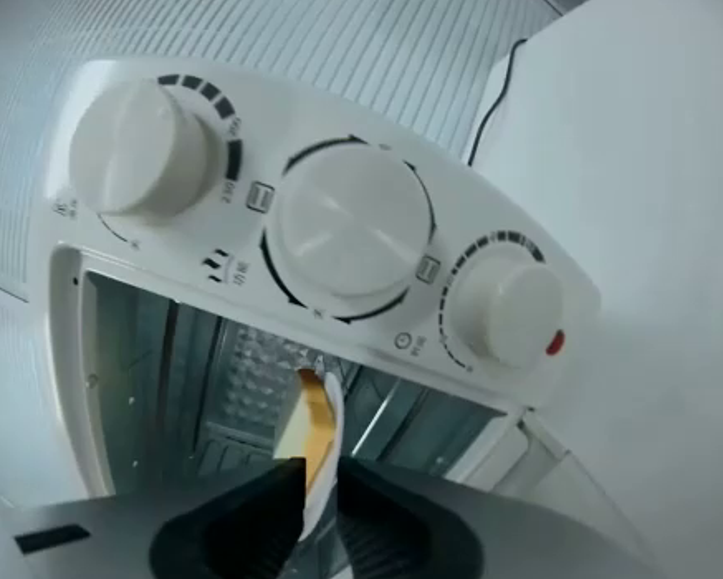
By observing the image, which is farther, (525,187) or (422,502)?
(525,187)

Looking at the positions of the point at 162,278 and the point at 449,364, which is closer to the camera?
the point at 162,278

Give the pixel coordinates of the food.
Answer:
[316,417]

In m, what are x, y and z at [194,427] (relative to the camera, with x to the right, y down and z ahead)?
(-0.243, 0.199, 0.278)

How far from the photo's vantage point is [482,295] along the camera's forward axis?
8.0 centimetres

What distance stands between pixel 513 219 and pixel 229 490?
134 millimetres

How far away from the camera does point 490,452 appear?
0.125m

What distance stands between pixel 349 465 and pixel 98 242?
12.2 centimetres

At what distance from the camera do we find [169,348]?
0.137 m

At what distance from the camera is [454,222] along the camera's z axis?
8.4cm

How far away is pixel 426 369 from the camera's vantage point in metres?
0.097

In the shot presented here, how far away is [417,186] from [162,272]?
3.08 inches

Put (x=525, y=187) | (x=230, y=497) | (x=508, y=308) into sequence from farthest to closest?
(x=525, y=187) → (x=508, y=308) → (x=230, y=497)

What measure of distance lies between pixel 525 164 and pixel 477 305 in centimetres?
24.6

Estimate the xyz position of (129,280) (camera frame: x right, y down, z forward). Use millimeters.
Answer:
(-78, -7, 64)

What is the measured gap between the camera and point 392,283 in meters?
0.065

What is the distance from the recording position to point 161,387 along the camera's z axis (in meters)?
0.140

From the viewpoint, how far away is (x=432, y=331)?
0.090 m
